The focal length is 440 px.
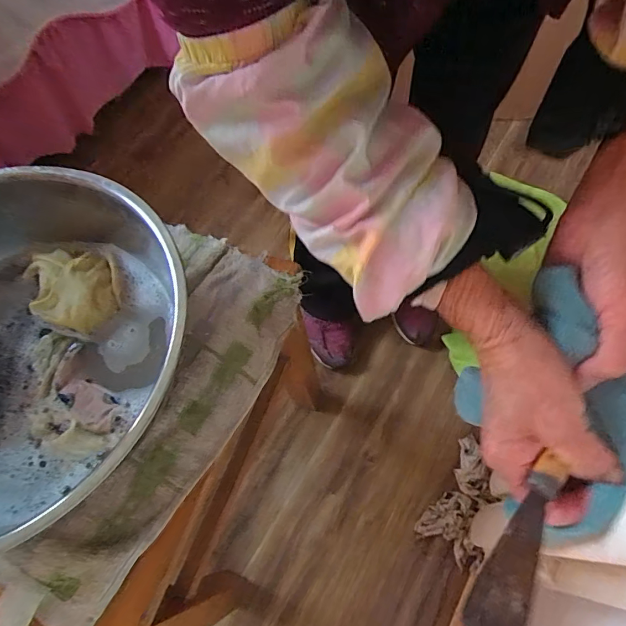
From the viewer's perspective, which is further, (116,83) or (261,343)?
(116,83)

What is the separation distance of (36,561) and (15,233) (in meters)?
0.35

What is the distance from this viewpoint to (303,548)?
29.56 inches

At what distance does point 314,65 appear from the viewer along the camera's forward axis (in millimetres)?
221

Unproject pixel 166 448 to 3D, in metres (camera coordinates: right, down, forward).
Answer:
(-0.125, 0.116, 0.381)

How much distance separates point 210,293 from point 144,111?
0.86 meters

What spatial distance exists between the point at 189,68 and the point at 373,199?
11.4 centimetres

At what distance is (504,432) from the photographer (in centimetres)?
25.4

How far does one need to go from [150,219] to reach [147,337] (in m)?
0.11

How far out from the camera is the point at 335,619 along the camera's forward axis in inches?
27.81

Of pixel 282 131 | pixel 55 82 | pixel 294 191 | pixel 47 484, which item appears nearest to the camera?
pixel 282 131

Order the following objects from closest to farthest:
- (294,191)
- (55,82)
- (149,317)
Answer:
(294,191) → (149,317) → (55,82)

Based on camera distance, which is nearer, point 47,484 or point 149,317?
point 47,484

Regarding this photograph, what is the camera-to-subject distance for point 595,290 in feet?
0.82

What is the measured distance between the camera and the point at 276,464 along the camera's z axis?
80.8 centimetres

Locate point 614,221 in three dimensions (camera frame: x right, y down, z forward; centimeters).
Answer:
(17.1, -5.2, 24.4)

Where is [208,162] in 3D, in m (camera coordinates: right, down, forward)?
(-0.257, -0.374, 1.097)

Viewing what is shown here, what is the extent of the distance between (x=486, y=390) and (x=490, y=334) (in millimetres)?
37

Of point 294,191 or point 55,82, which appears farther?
point 55,82

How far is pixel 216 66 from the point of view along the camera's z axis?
220 mm

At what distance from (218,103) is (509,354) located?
0.689ft

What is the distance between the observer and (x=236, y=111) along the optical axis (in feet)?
0.74

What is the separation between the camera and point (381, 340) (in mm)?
892
